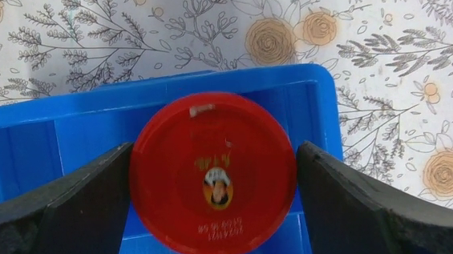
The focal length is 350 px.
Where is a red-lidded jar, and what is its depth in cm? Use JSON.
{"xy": [212, 159], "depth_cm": 13.0}
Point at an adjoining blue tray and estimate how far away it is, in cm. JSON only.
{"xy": [39, 138], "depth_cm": 23.9}
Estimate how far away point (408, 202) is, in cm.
8.2
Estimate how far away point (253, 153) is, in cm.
12.9
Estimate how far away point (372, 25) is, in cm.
27.3
